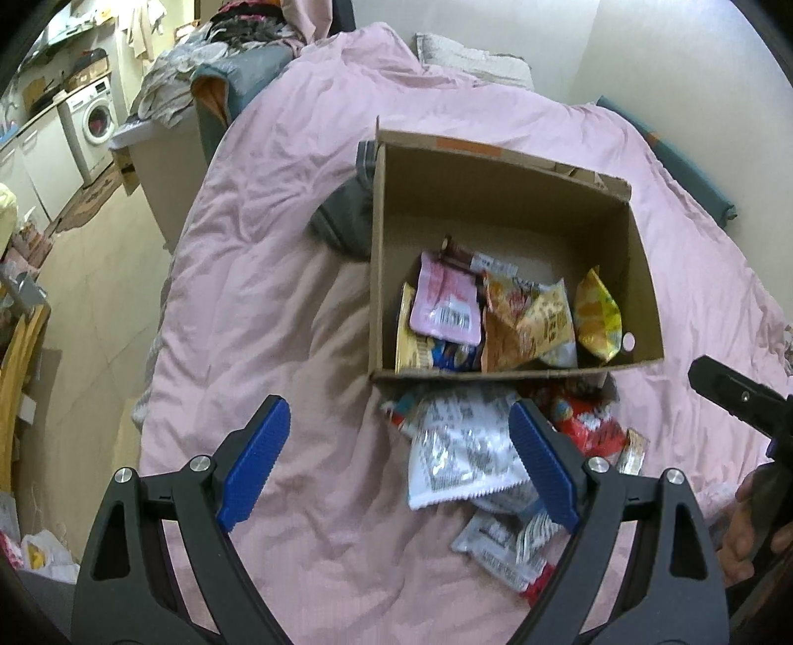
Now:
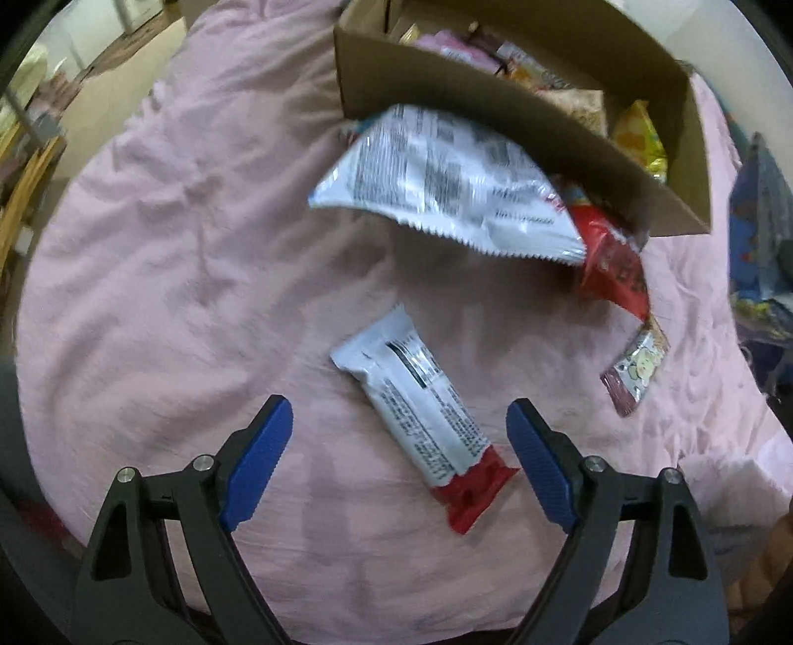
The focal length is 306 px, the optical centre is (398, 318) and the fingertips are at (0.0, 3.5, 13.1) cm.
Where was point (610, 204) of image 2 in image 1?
[584, 386]
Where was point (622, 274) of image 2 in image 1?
[601, 438]
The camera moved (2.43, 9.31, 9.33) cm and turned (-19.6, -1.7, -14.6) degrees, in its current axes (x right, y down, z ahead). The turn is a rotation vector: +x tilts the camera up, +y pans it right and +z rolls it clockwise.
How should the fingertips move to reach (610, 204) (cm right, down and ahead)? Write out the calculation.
In image 1: (584, 386)
Lens distortion: too large to triangulate
Depth ≈ 16.4 cm
Right of the camera ≈ 14.8 cm
Down from the camera ≈ -7.9 cm
From the fingertips = (right, down, depth) - fingertips = (14.8, -7.9, 16.4) - (0.0, 3.5, 13.1) = (14.8, -11.4, 3.3) cm
Is that point where the fingertips would close? no
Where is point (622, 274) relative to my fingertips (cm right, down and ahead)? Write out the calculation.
In image 1: (601, 438)
Lens distortion: too large to triangulate
Depth ≈ 14.3 cm
Right of the camera ≈ 13.1 cm
Down from the camera ≈ -2.6 cm
From the fingertips = (right, down, depth) - fingertips = (13.1, -2.6, 14.3) - (0.0, 3.5, 13.1) = (13.1, -6.1, 1.2) cm
Is that point where the fingertips would close? no
